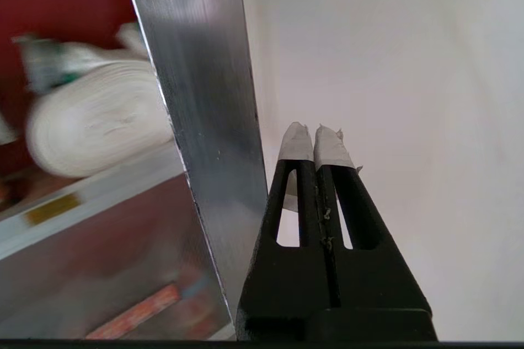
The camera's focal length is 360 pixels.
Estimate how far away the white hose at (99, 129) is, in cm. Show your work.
True size: about 18.3 cm
Edges: (77, 79), (115, 164)
Apparent size = sqrt((115 - 77)^2 + (164 - 79)^2) = 93 px
Distance from the camera = focal length * true size / apparent size = 360 * 18.3 / 93 = 70.8 cm
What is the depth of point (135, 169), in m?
0.73
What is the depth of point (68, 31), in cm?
68.6
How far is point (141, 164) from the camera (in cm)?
73.9
